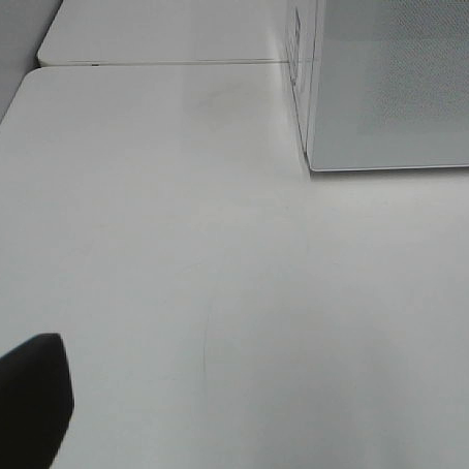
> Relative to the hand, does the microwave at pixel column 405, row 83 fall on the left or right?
Right.
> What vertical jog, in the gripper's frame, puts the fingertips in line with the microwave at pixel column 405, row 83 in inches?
Up: 1.1 inches.
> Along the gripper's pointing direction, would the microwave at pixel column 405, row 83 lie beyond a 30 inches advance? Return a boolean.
False
